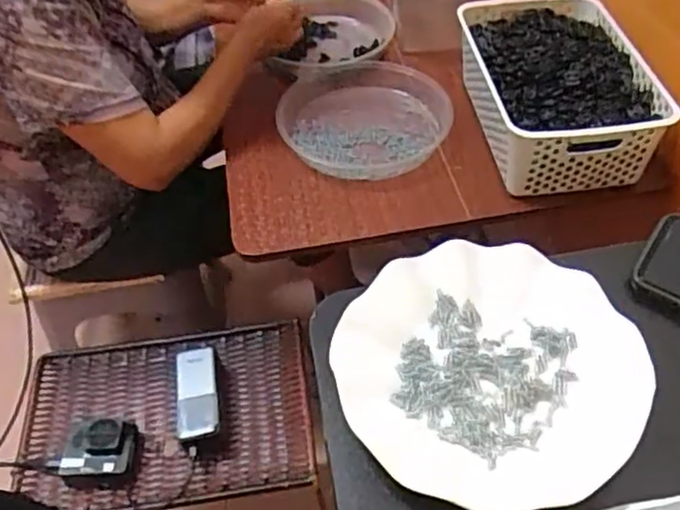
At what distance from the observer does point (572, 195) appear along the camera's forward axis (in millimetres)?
826

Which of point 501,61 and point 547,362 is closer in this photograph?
point 547,362

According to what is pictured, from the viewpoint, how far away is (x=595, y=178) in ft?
2.632

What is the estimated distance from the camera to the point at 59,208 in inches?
36.57

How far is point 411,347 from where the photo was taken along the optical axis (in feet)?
1.379

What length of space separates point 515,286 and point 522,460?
0.123 meters

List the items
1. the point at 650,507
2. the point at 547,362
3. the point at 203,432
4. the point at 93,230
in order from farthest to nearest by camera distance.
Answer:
the point at 93,230 > the point at 203,432 > the point at 547,362 > the point at 650,507

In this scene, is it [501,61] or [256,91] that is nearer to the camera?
[501,61]

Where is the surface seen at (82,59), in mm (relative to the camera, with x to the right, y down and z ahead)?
(-292, -223, 775)

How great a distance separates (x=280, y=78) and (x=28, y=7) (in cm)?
36.7

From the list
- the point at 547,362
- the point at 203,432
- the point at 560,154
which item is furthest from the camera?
the point at 203,432

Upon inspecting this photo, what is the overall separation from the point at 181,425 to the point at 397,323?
19.79 inches

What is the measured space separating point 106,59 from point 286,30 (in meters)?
0.270

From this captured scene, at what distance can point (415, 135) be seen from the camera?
919mm

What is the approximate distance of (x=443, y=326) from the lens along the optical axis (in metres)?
0.435

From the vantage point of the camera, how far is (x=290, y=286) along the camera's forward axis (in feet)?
4.527

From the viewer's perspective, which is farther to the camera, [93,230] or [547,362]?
[93,230]

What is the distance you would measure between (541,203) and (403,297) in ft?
1.532

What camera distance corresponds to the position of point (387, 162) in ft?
2.849

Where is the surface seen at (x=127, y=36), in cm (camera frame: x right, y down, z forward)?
(-29.3, -30.3, 93.6)

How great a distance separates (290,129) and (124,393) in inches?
17.55

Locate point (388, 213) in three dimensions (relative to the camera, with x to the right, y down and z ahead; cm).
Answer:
(6.1, -5.1, 81.0)

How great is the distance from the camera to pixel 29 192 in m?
0.922
